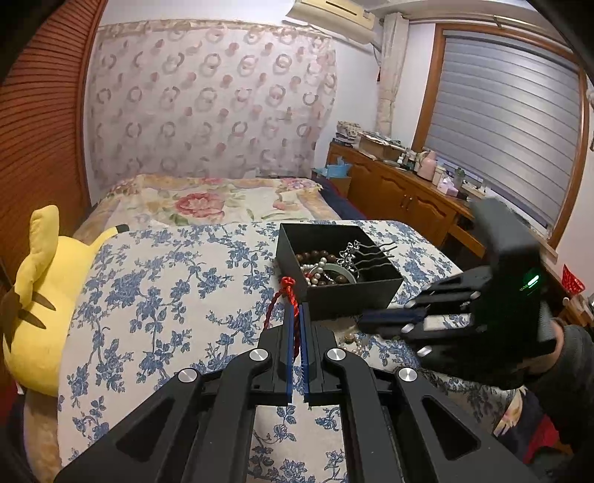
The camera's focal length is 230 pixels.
depth reading for point (367,77) - 183 centimetres
distance camera to point (491,281) - 14 centimetres
point (367,77) → point (491,281) length - 263 centimetres
point (385,243) depth (from camera) - 44 centimetres
point (142,375) distance from lens - 15 centimetres
farther object (point (118,177) | point (206,404)) - point (118,177)
